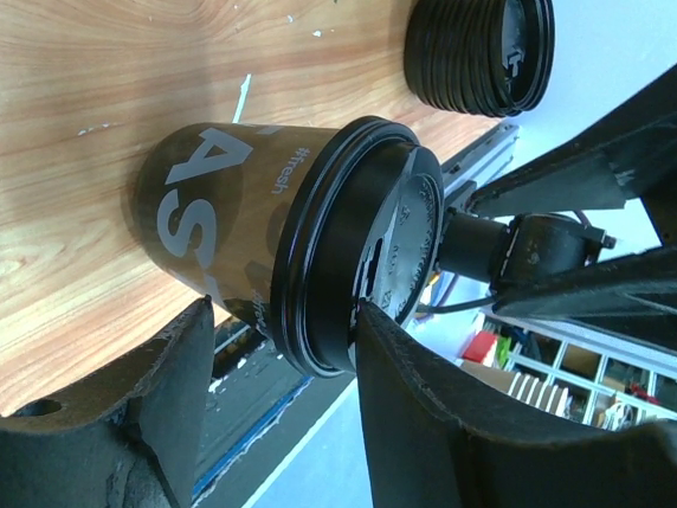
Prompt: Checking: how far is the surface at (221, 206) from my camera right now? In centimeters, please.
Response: 15.9

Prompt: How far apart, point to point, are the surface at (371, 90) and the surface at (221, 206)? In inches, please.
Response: 8.5

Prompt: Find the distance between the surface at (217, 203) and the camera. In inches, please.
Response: 6.3

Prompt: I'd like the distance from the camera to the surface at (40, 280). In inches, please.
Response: 6.8

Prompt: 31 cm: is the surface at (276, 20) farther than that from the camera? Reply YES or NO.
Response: NO

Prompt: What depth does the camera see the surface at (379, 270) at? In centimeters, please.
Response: 15.9

